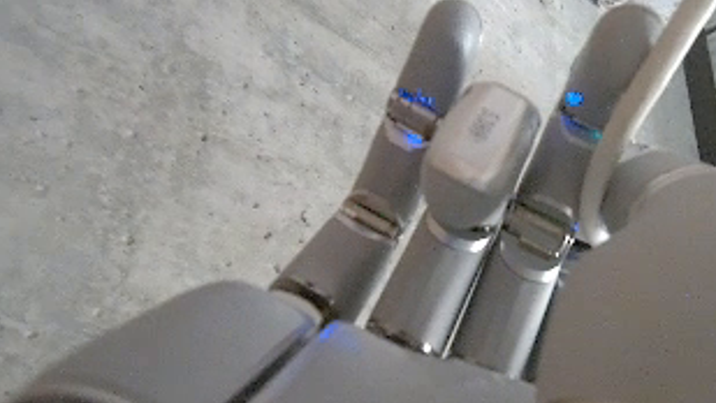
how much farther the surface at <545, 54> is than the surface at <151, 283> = 44 cm.
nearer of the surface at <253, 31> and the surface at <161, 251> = The surface at <161, 251>.
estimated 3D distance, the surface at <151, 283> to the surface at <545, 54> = 74 cm.
